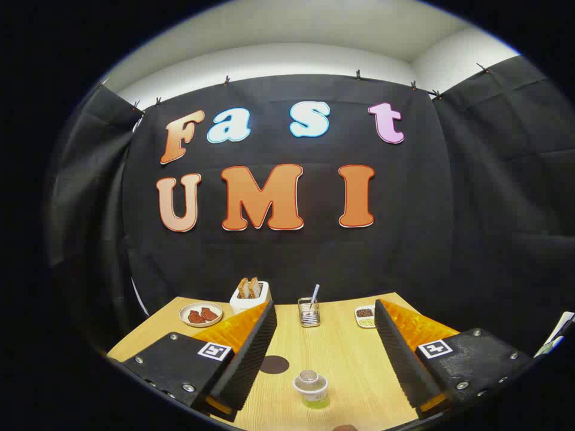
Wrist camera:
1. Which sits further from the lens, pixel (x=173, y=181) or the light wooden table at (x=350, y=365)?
pixel (x=173, y=181)
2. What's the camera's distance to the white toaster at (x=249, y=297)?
around 61.1 centimetres
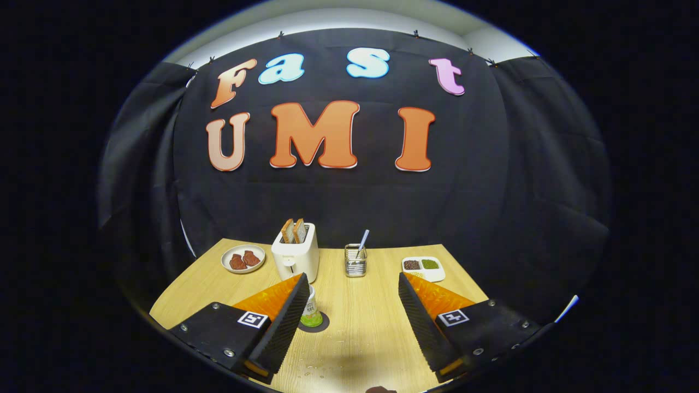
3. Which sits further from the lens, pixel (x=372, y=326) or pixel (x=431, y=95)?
pixel (x=431, y=95)
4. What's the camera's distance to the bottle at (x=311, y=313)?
around 31.6 centimetres
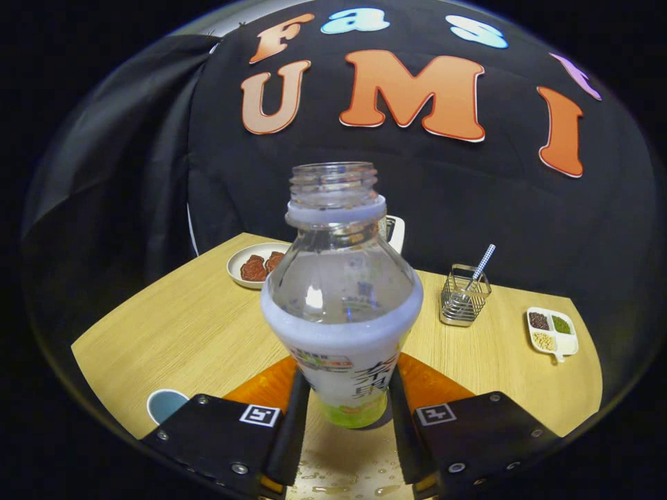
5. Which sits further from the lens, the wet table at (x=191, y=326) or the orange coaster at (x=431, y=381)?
the wet table
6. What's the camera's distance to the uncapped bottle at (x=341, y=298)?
around 6.9 centimetres
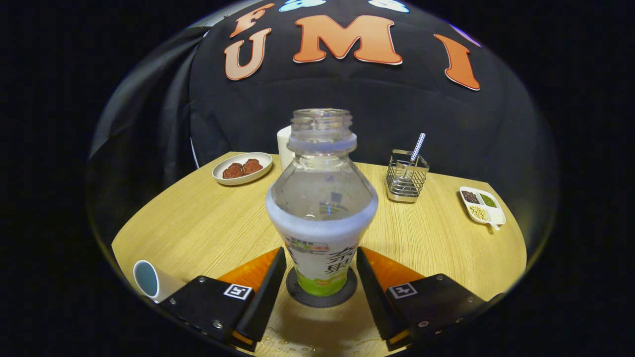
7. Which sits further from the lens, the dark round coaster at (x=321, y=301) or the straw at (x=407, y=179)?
the straw
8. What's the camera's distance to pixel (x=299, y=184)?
around 7.6 centimetres
